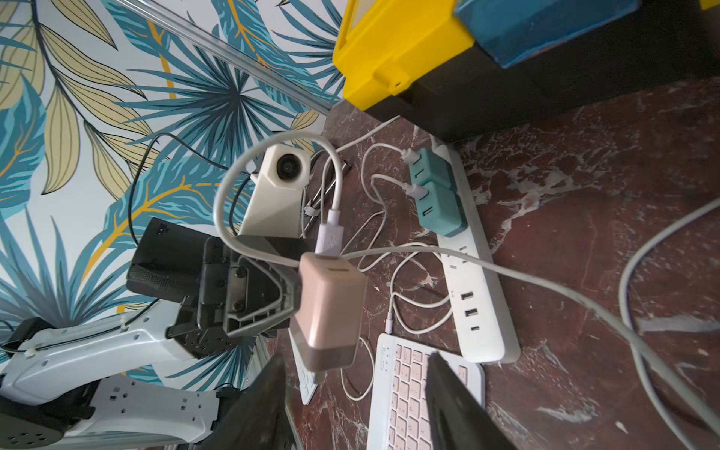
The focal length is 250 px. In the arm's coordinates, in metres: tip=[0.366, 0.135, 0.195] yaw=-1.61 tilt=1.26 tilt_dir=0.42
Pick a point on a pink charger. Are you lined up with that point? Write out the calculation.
Pink charger: pixel (330, 308)
Spot straight below the gripper: (556, 379)
Error right in the picture ~ -0.021 m
Error up in the picture ~ 0.023 m
Picture right, in the arm's axes = (cos(yaw), sin(yaw)) = (cos(-1.61), sin(-1.61)) = (-0.039, -0.999)
Picture up, in the arm's axes = (-sin(yaw), cos(yaw)) = (0.999, -0.039)
Move = error right * picture right + error up * picture up = -0.021 * (-0.039, -0.999) + 0.023 * (0.999, -0.039) = (0.024, 0.020) m
Goal = tip + move = (0.366, 0.135) + (0.024, 0.020) = (0.390, 0.155) m
Length of the move = sqrt(0.024**2 + 0.020**2) = 0.031 m
Lined up (within 0.02 m)? 0.031 >= 0.02, so no
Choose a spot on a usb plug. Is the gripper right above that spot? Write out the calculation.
Usb plug: pixel (330, 235)
Spot straight below the gripper: (556, 379)
Error right in the picture ~ -0.033 m
Error up in the picture ~ 0.068 m
Picture right, in the arm's axes = (cos(yaw), sin(yaw)) = (cos(-1.61), sin(-1.61)) = (-0.039, -0.999)
Picture up, in the arm's axes = (-sin(yaw), cos(yaw)) = (0.999, -0.039)
Move = error right * picture right + error up * picture up = -0.033 * (-0.039, -0.999) + 0.068 * (0.999, -0.039) = (0.069, 0.030) m
Goal = tip + move = (0.366, 0.135) + (0.069, 0.030) = (0.435, 0.165) m
Length of the move = sqrt(0.069**2 + 0.030**2) = 0.075 m
Lined up (within 0.02 m)? 0.075 >= 0.02, so no
